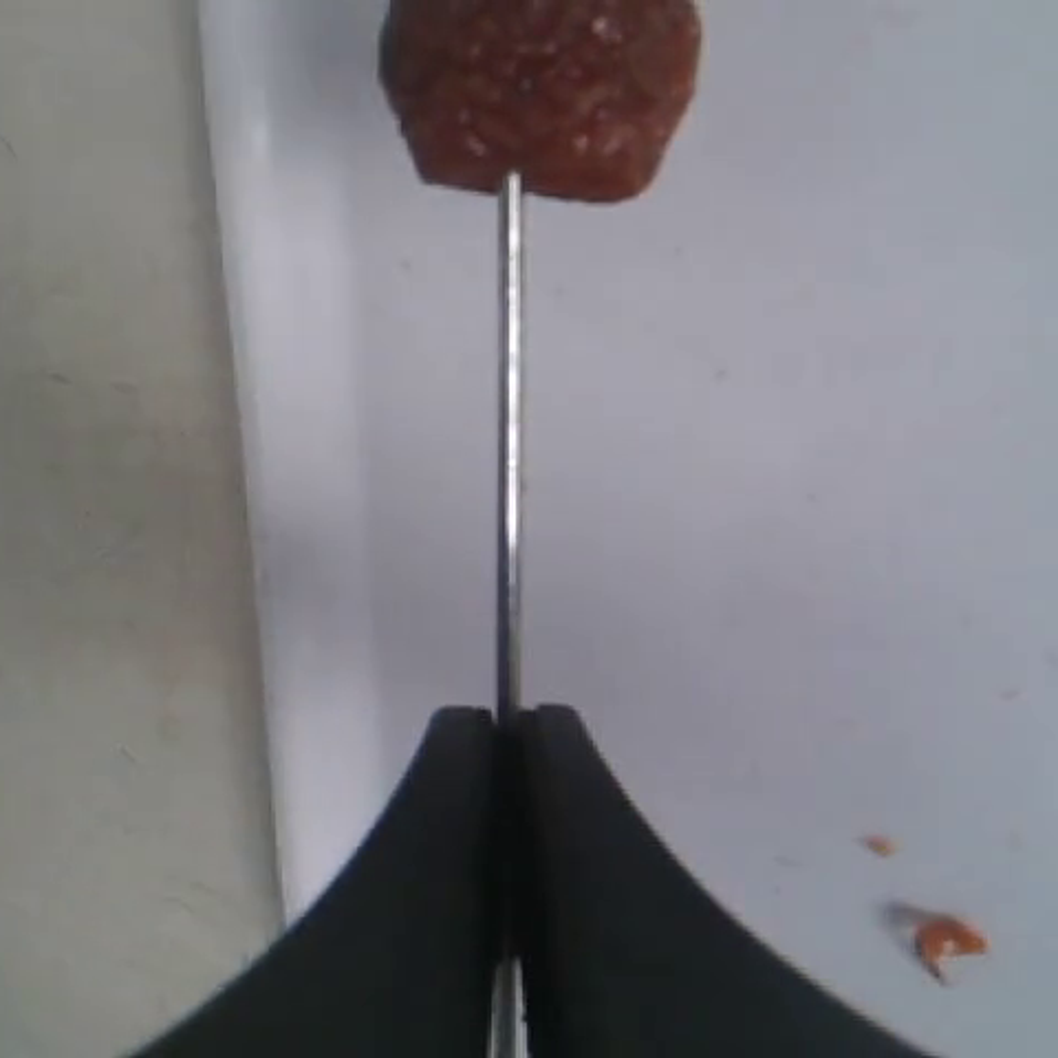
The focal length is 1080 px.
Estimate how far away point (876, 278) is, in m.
0.122
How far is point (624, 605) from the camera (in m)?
0.151
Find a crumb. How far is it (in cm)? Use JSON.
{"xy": [942, 937], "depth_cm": 13.9}
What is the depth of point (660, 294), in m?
0.137
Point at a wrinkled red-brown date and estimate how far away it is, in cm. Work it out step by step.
Pixel: (565, 93)
Edge pixels: (391, 101), (688, 101)
Size in the image = 688 - 391 = 297 px
Physical size ~ 2.8 cm
Depth = focal length * physical size / size in the image = 1080 * 2.8 / 297 = 10.2 cm
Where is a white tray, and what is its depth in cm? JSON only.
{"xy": [867, 538], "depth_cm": 13.0}
